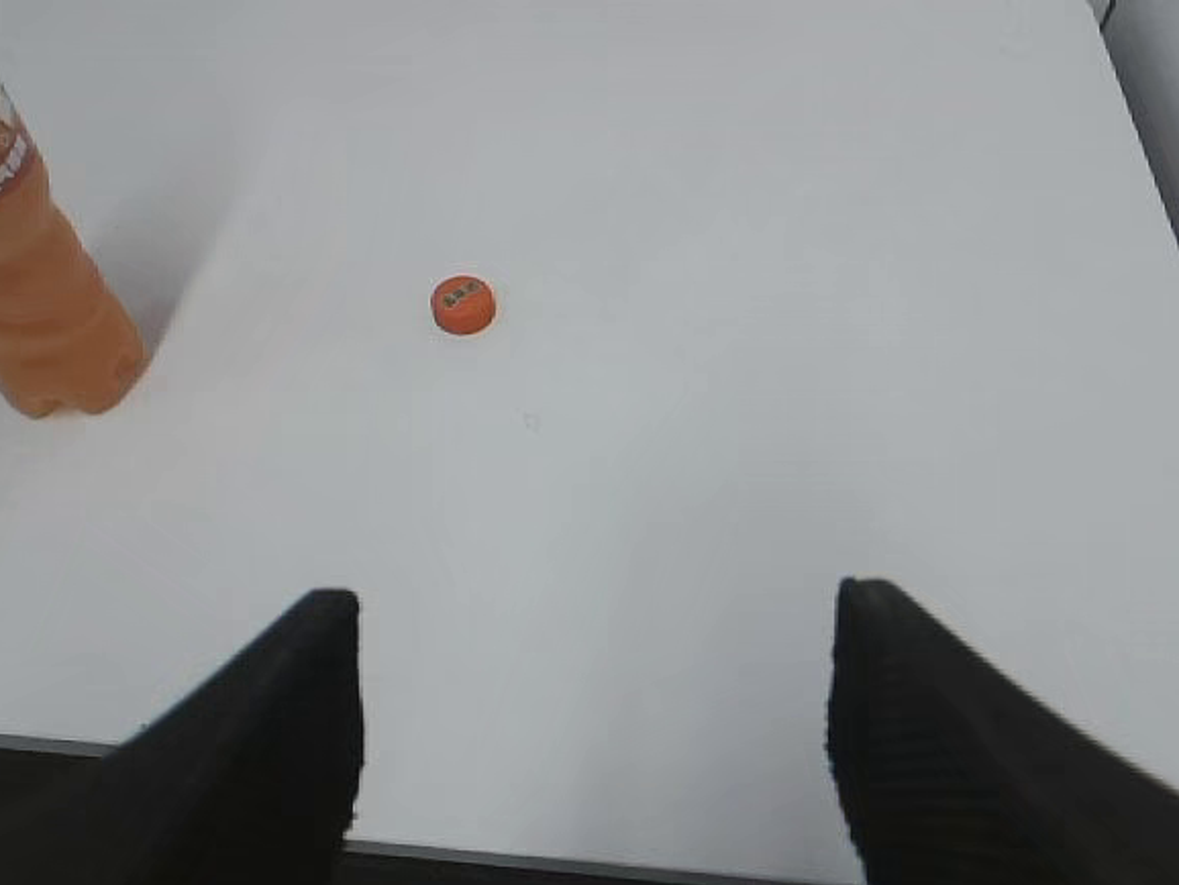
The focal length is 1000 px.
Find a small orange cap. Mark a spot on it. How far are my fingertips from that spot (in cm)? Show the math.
Where the fingertips would meet: at (602, 661), depth ≈ 12.1 cm
Small orange cap: at (459, 300), depth ≈ 46.3 cm
Forward = object depth − fingertip depth = 46.3 − 12.1 = 34.2 cm
Right of the fingertips ≈ -6.9 cm
Down from the fingertips ≈ -9.5 cm
Straight-line distance = √(forward² + right² + down²) = √(34.2² + (-6.9)² + (-9.5)²) = 36.2 cm
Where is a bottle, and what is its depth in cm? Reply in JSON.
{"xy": [58, 341], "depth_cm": 41.1}
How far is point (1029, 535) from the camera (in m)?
0.41
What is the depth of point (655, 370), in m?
0.46
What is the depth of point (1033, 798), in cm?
7.6
